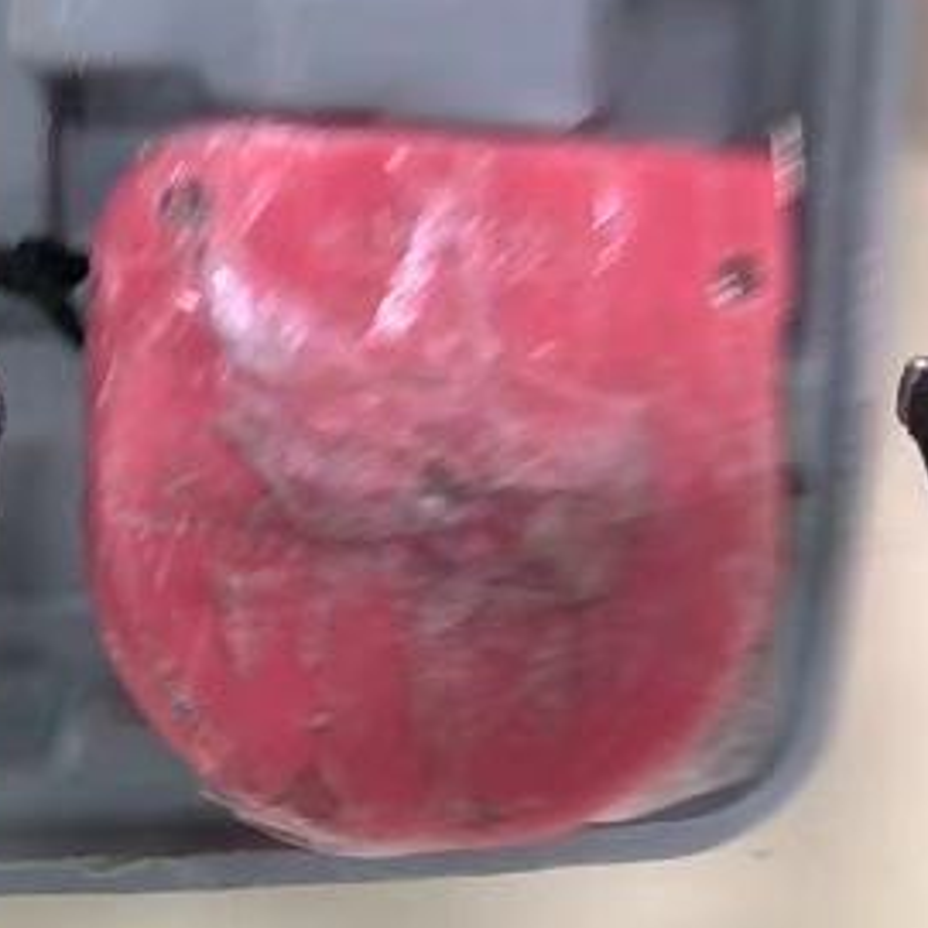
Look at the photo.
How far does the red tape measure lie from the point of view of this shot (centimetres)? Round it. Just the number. 11
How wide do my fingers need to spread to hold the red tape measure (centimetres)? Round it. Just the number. 6
